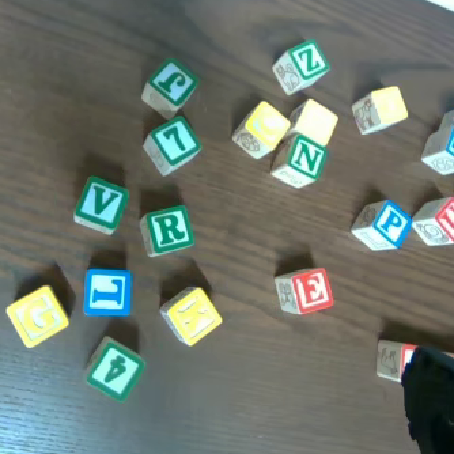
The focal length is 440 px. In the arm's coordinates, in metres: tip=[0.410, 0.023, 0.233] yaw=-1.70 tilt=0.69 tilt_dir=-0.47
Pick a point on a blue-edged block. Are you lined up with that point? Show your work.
Blue-edged block: pixel (108, 283)
Where the gripper would land, going straight down: (98, 320)
Error right in the image ≈ 0.003 m
Error up in the image ≈ 0.026 m
Image right, in the arm's axes = (cos(yaw), sin(yaw)) = (cos(-1.70), sin(-1.70)) = (-0.129, -0.992)
Image up, in the arm's axes = (-sin(yaw), cos(yaw)) = (0.992, -0.129)
Move = error right × image right + error up × image up = 0.003 × (-0.129, -0.992) + 0.026 × (0.992, -0.129) = (0.025, -0.006) m
Target = tip + move = (0.410, 0.023) + (0.025, -0.006) = (0.435, 0.017) m
Length of the move = √(0.025² + (-0.006)²) = 0.026 m
Lined up (within 0.02 m)? 0.026 ≥ 0.02, so no
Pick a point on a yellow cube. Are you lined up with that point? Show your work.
Yellow cube: pixel (258, 135)
Where the gripper would land, going straight down: (98, 320)
Error right in the image ≈ 0.113 m
Error up in the image ≈ 0.142 m
Image right, in the arm's axes = (cos(yaw), sin(yaw)) = (cos(-1.70), sin(-1.70)) = (-0.129, -0.992)
Image up, in the arm's axes = (-sin(yaw), cos(yaw)) = (0.992, -0.129)
Move = error right × image right + error up × image up = 0.113 × (-0.129, -0.992) + 0.142 × (0.992, -0.129) = (0.126, -0.130) m
Target = tip + move = (0.410, 0.023) + (0.126, -0.130) = (0.536, -0.107) m
Length of the move = √(0.126² + (-0.130)²) = 0.181 m
Lined up (within 0.02 m)? 0.181 ≥ 0.02, so no
